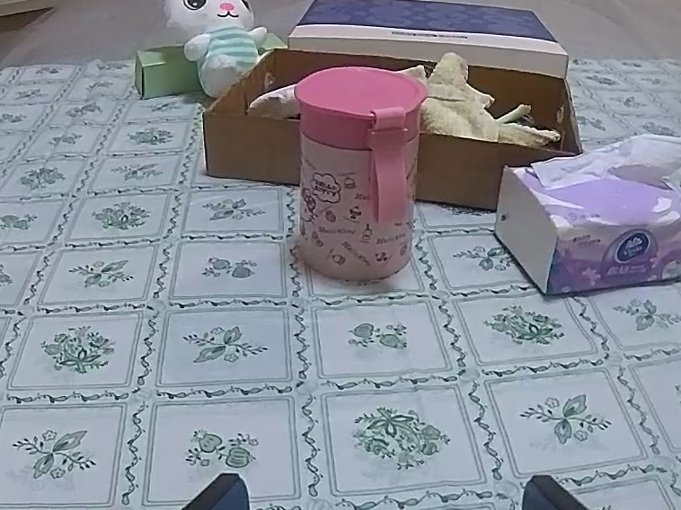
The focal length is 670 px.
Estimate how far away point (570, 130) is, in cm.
60.8
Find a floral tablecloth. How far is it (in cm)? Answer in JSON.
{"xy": [90, 347], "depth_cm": 41.5}
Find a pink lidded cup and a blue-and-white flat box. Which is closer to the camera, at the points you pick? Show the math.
Pink lidded cup: at (364, 172), depth: about 44.1 cm
Blue-and-white flat box: at (427, 29), depth: about 84.5 cm
Comparison: 44.1 < 84.5
Closer: pink lidded cup
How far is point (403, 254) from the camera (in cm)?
50.5
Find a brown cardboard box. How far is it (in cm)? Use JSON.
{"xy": [260, 141], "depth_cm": 57.3}
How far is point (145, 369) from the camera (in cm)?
40.4
